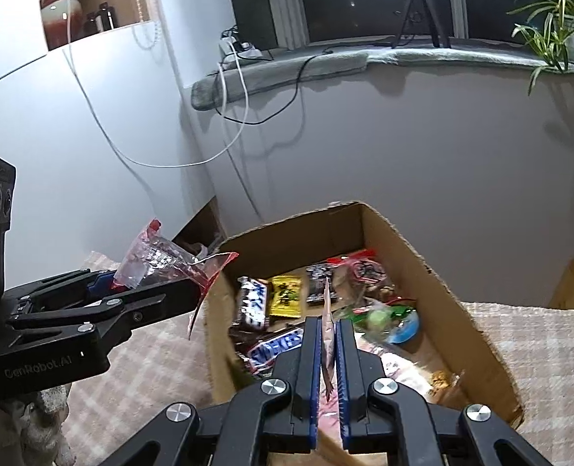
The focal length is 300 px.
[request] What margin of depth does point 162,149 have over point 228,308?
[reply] 37.7 cm
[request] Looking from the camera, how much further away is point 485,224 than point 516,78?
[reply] 19.2 cm
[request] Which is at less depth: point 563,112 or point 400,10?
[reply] point 563,112
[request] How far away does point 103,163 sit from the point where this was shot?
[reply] 51.6 cm
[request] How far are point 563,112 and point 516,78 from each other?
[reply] 11.7 cm
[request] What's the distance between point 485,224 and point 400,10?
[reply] 98.1 cm
